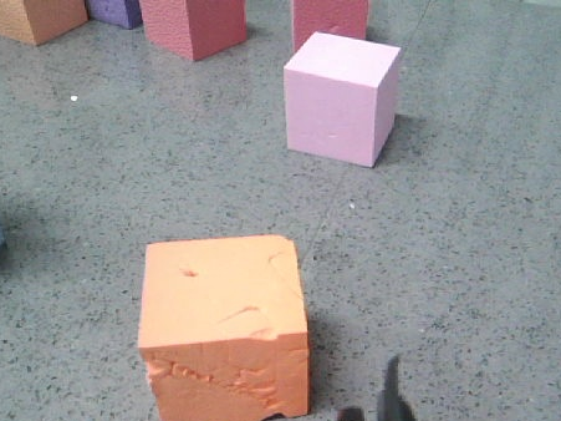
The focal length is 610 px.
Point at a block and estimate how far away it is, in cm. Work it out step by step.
Location: (223, 329)
Edges: (140, 339), (306, 327)
Span in pixels = sqrt((306 - 140)**2 + (339 - 327)**2) = 166 px
Physical span ~ 6.2 cm
Depth = focal length * physical span / span in pixels = 610 * 6.2 / 166 = 22.8 cm
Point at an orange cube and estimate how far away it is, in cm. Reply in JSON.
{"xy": [32, 21], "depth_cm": 50.6}
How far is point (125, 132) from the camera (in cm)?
43.5
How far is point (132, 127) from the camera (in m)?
0.440
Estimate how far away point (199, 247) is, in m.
0.268
